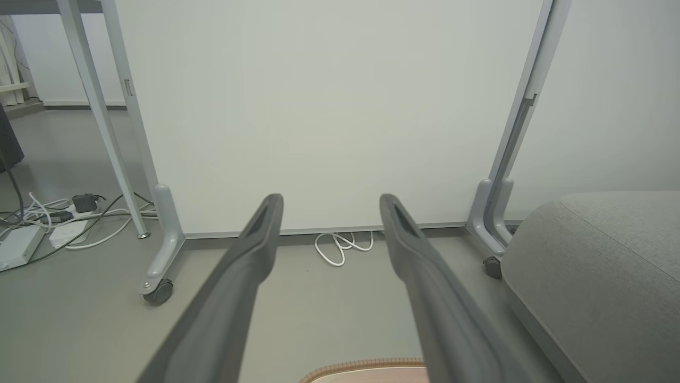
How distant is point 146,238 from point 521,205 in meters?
1.298

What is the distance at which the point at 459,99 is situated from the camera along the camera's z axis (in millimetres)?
690

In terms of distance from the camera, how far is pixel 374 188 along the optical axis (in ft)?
2.571

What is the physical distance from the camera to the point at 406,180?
0.785m

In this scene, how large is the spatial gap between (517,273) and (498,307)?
0.168 m

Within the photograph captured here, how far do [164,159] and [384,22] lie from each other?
25.06 inches

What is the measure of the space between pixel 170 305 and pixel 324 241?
462 mm

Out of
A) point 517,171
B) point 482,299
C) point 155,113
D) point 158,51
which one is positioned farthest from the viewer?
point 517,171

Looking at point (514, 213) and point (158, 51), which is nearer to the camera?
point (158, 51)

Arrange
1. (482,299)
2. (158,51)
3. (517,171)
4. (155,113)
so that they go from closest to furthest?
(158,51) → (155,113) → (482,299) → (517,171)

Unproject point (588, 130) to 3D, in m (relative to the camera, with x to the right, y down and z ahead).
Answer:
(0.771, -0.167, 0.780)

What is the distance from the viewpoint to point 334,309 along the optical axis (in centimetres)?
65.9

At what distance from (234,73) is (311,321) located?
2.020 feet

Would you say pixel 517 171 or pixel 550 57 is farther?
pixel 517 171

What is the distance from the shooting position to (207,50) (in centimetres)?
56.4

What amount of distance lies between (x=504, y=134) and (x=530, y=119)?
8.3cm

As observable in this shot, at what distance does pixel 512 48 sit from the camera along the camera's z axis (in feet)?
2.118

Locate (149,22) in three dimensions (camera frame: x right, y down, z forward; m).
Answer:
(-0.403, -0.339, 0.525)

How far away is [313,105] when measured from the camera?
649 mm

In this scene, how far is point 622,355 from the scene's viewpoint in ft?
1.167

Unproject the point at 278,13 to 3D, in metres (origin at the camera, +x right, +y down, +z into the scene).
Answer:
(-0.134, -0.365, 0.549)

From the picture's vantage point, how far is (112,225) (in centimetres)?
90.9

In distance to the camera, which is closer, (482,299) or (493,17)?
(493,17)
